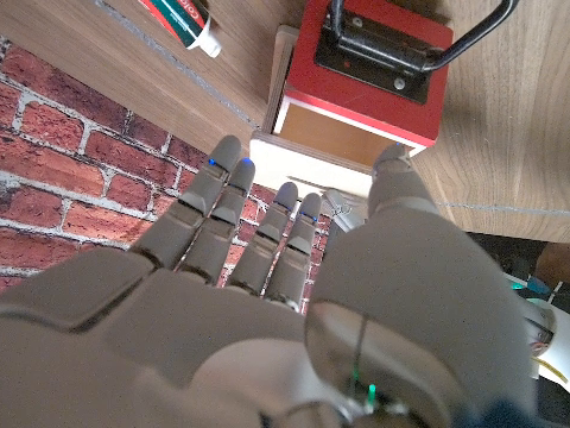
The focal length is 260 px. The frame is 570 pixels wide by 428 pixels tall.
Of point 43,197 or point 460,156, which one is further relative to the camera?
point 43,197

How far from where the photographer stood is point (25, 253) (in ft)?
1.426

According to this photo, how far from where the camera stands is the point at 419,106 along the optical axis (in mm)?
197

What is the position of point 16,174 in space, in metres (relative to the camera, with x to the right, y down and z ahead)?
(-0.451, -0.061, 0.424)

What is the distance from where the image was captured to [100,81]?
0.450 m

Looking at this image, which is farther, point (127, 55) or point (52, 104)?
point (52, 104)

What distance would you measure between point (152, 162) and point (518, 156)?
2.106 ft

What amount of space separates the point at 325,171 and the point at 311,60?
103 mm

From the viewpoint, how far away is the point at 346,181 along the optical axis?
0.901 ft

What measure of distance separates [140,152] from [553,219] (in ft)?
2.723

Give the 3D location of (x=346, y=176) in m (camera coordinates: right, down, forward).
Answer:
(0.059, -0.033, 0.262)

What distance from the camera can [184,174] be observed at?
0.644 metres

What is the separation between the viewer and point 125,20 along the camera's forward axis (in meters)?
0.299

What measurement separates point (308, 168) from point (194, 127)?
0.362m

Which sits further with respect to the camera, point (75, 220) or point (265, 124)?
point (75, 220)

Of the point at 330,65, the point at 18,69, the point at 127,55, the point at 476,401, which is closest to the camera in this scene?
the point at 476,401

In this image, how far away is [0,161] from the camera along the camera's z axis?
40.9 centimetres

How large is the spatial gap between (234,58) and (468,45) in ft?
0.774

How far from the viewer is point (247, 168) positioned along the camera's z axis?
12.5cm

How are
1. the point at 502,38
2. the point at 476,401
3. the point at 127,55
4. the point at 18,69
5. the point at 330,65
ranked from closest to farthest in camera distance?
1. the point at 476,401
2. the point at 330,65
3. the point at 502,38
4. the point at 127,55
5. the point at 18,69

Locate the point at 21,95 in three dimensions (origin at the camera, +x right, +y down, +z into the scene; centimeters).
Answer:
(-43.2, -17.9, 42.0)

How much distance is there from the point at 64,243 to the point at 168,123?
0.292 metres

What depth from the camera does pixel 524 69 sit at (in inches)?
9.37
